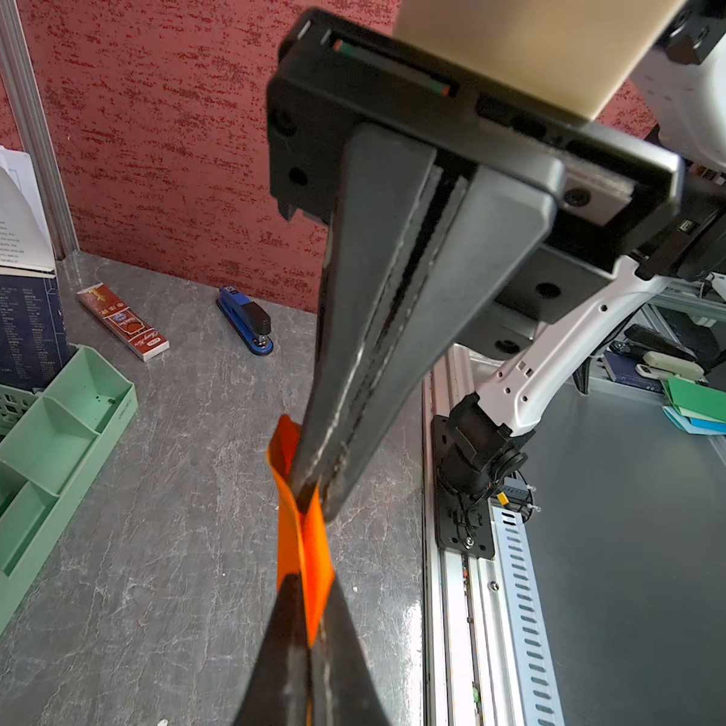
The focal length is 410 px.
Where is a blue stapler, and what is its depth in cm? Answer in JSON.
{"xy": [243, 311], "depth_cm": 70.2}
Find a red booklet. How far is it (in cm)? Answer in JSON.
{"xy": [110, 308], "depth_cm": 69.5}
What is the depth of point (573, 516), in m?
0.57
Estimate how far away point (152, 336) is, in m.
0.67
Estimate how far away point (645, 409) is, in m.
0.74
